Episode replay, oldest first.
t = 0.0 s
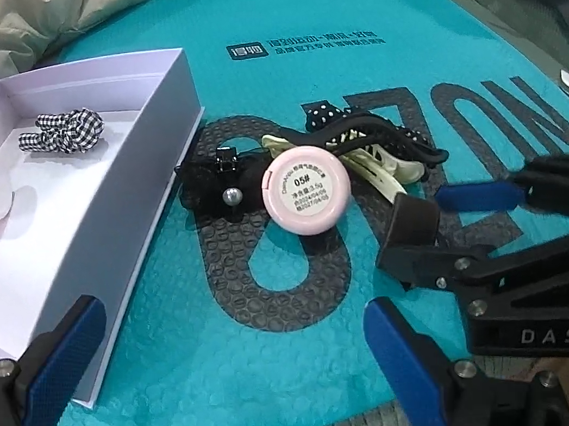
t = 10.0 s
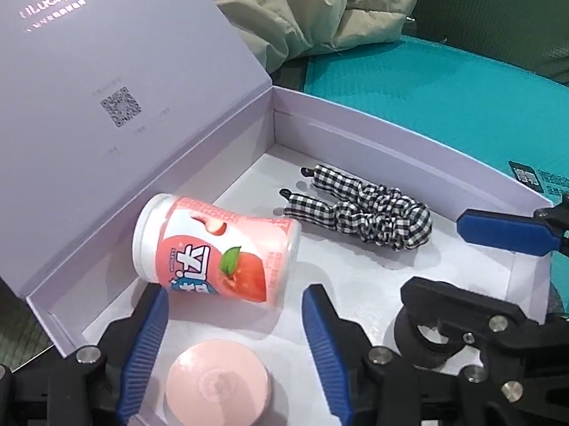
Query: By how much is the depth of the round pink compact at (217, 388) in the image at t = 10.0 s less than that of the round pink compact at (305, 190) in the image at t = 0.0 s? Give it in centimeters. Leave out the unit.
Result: 4.1
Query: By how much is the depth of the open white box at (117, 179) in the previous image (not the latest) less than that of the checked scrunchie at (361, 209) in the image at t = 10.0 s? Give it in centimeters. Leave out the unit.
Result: 4.6
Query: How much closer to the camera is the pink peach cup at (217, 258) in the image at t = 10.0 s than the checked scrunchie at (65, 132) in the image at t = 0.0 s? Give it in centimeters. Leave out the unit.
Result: 7.0
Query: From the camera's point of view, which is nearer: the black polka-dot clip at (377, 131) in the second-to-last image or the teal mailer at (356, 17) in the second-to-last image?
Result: black polka-dot clip
